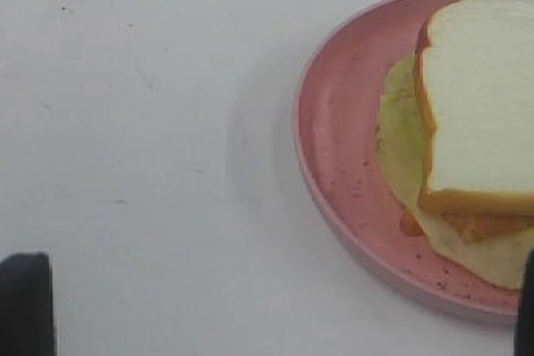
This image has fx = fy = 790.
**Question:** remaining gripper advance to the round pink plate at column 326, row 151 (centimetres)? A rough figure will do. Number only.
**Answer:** 29

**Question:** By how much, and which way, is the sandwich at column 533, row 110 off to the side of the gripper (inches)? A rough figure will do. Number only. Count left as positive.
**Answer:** -5

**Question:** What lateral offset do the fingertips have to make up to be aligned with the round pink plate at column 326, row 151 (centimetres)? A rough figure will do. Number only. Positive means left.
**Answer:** -3

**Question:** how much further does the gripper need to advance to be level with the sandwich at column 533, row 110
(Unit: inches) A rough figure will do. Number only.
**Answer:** 10

